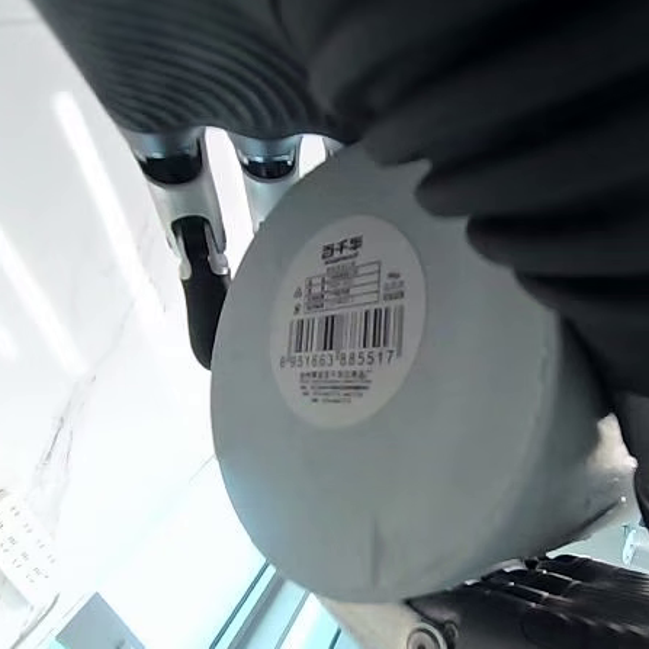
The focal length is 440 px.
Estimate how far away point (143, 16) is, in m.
0.064
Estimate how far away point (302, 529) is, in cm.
9.8
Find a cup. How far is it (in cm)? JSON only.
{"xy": [492, 446], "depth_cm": 7.4}
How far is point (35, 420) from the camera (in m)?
0.629
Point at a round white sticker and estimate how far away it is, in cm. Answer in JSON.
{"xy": [350, 323], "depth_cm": 9.7}
